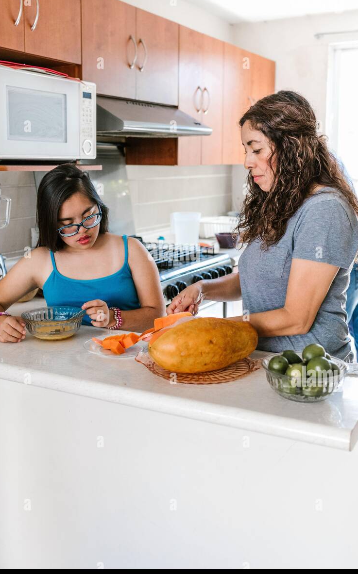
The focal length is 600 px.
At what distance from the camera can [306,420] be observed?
113 cm

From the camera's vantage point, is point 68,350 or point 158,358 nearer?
point 158,358

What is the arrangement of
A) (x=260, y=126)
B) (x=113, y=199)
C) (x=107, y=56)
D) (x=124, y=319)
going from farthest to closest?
(x=113, y=199) → (x=107, y=56) → (x=124, y=319) → (x=260, y=126)

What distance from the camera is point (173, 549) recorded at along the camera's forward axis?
1.45m

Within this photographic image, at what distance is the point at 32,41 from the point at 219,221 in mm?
2314

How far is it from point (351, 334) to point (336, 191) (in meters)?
2.14

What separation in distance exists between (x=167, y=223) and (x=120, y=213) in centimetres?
68

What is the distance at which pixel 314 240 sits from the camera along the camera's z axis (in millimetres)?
1435

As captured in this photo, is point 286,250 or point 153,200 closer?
point 286,250

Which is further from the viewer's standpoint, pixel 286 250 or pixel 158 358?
pixel 286 250

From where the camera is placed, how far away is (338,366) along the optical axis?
1.18 m

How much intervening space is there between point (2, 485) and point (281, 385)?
92 centimetres

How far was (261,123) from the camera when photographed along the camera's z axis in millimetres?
1530

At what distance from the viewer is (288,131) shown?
1507mm

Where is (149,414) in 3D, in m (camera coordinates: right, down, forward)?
(-0.07, 0.30, 1.43)

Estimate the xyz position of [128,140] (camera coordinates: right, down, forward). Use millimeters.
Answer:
(-304, -890, 3659)

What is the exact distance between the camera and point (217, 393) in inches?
50.0

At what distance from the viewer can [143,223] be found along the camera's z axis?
3.98 metres

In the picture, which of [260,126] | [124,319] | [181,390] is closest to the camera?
[181,390]

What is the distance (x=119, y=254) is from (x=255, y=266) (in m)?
0.58

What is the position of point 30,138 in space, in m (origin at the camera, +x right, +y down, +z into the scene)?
(-0.57, -0.57, 2.31)

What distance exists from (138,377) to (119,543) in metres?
0.47

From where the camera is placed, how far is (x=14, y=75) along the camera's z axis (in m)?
2.17
